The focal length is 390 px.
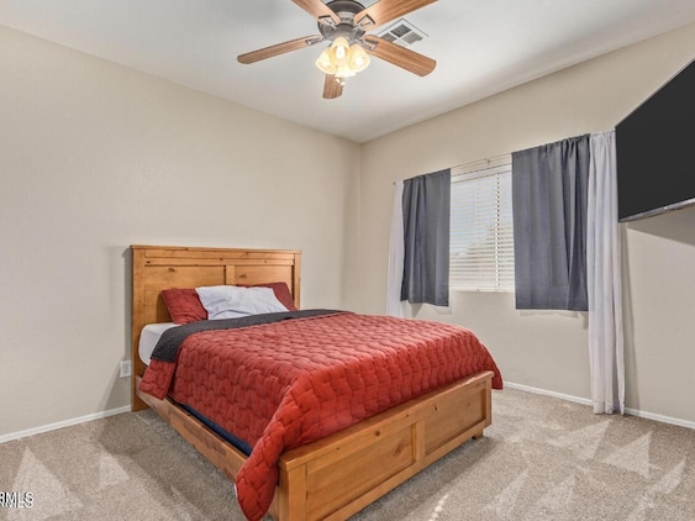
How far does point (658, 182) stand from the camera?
90.3 inches

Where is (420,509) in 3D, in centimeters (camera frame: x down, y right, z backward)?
(108, 31, -168)

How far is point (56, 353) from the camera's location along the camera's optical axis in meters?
2.58

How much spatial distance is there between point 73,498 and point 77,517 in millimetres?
184

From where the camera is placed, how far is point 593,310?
2.84 m

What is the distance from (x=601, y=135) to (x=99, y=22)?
350cm

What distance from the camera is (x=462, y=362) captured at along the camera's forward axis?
2315 millimetres

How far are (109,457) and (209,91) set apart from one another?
2.87m

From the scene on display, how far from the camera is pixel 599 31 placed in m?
2.59

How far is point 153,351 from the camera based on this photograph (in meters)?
2.44

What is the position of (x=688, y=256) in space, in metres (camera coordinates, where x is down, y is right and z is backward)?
(-0.03, 2.20, -2.52)

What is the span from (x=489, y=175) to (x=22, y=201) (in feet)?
11.9

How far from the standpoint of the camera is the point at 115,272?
112 inches

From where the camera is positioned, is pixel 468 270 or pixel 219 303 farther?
pixel 468 270

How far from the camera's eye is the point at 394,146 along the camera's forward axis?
4414 mm

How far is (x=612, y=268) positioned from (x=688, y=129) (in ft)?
3.37

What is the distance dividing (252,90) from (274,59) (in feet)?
1.86

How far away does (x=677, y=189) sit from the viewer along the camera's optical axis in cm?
216

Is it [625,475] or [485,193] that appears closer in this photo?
[625,475]

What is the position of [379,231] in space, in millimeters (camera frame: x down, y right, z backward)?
(-342, 376, -4549)

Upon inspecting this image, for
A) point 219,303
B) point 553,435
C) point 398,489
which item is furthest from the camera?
point 219,303

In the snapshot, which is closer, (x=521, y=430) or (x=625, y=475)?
(x=625, y=475)

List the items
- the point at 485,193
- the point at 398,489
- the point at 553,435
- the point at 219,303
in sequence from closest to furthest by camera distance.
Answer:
the point at 398,489 < the point at 553,435 < the point at 219,303 < the point at 485,193
